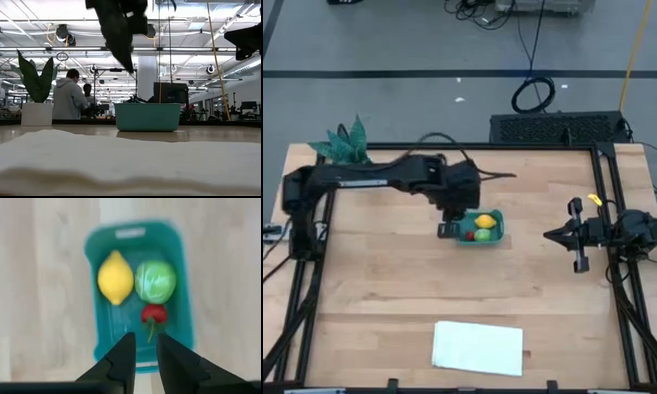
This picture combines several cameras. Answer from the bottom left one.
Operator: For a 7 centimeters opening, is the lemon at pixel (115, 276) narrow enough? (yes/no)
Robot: Yes.
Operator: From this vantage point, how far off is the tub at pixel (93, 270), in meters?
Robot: 0.210 meters.
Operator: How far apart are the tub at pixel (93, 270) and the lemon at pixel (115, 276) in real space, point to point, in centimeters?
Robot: 2.9 centimeters.
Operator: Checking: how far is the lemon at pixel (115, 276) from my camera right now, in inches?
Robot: 7.8 inches.
